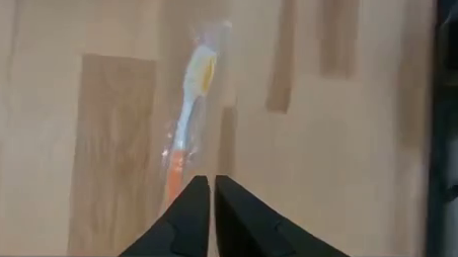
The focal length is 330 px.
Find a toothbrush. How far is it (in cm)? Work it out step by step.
Pixel: (200, 72)
Opposite edges: (166, 194), (207, 46)
Apparent span = √((207 − 166)² + (194 − 46)²) = 154 px
True span ≈ 10.0 cm
Distance from the camera = focal length × true span / apparent span = 330 × 10.0 / 154 = 21.4 cm
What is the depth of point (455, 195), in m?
0.230
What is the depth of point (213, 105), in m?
0.216
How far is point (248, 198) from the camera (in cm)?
8.6
